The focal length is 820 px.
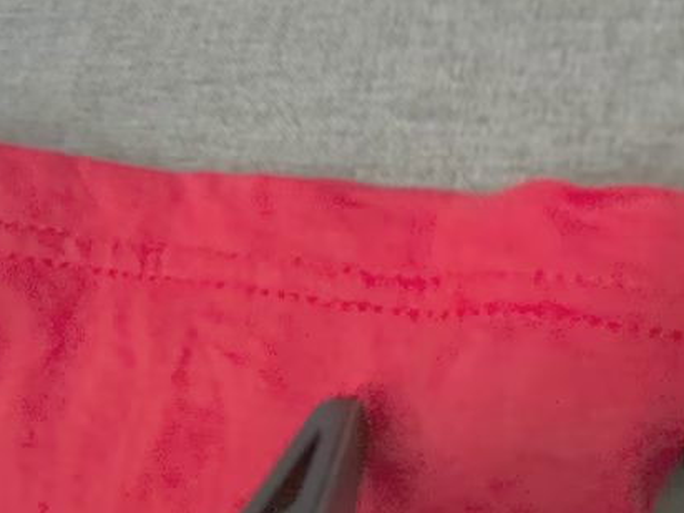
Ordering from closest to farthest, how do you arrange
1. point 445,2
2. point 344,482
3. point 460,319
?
point 344,482, point 460,319, point 445,2

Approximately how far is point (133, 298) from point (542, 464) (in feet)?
0.261

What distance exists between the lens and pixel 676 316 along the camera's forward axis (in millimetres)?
107

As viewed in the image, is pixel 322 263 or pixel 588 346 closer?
pixel 588 346

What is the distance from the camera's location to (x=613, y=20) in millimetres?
135

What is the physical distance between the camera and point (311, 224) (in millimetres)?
142

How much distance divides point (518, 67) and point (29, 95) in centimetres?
10.2

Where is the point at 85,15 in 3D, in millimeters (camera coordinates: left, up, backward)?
(50, 48, -186)

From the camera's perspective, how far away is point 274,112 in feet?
0.515

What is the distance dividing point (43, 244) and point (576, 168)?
98 millimetres

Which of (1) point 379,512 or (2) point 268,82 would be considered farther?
(2) point 268,82

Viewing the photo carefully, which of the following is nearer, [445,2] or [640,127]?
[640,127]

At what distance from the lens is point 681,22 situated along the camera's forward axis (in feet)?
0.425

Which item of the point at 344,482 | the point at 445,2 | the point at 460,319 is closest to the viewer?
the point at 344,482

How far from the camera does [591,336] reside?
0.110 meters

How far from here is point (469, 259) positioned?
12.8 cm

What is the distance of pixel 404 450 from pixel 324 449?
0.066 ft

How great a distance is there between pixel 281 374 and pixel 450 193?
1.59 inches

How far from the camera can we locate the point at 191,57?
0.170 metres

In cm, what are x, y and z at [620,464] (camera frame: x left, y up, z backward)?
(-3.8, -2.8, -10.5)

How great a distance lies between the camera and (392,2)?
6.11 inches

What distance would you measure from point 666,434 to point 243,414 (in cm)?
6.8

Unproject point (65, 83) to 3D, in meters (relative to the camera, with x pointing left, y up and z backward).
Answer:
(0.053, 0.033, -0.182)
